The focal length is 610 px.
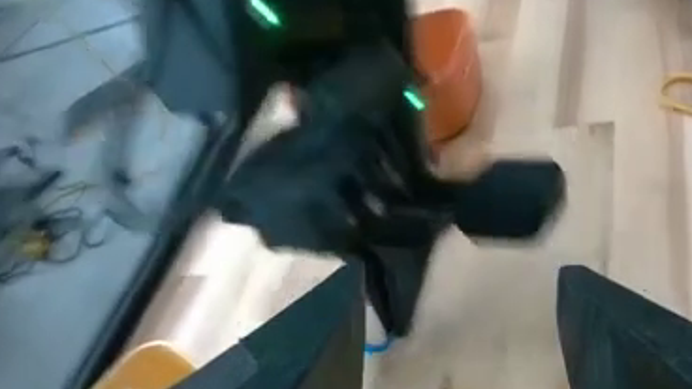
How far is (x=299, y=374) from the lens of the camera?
0.223ft

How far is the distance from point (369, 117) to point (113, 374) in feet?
0.777

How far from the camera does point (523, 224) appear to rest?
0.260 metres

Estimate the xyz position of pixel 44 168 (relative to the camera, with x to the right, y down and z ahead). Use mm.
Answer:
(-1510, -135, 3224)

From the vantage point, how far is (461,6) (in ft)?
1.967

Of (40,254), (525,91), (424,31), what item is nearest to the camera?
(525,91)

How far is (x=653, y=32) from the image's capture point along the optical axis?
0.439 meters

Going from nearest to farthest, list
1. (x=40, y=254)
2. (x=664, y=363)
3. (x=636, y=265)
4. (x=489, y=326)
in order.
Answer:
(x=664, y=363)
(x=636, y=265)
(x=489, y=326)
(x=40, y=254)

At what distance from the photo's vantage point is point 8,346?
226.5cm

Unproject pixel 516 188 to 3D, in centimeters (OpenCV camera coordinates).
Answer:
(7.6, -0.3, 26.6)

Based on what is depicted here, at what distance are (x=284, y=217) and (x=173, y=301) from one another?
11.03 inches

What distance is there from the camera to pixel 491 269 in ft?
1.213

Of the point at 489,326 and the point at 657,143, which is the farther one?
the point at 657,143

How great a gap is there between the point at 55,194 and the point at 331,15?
3.017 metres

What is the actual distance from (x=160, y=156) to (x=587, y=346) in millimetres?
2674

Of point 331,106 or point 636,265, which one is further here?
point 636,265

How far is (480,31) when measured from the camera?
554 millimetres

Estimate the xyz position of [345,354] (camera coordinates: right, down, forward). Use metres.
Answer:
(0.000, 0.023, 0.087)

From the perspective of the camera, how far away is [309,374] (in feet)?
0.228

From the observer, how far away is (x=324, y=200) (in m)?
0.242

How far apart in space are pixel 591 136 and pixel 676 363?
36.4cm

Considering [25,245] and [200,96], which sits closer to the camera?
[200,96]

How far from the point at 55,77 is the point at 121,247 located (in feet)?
7.489
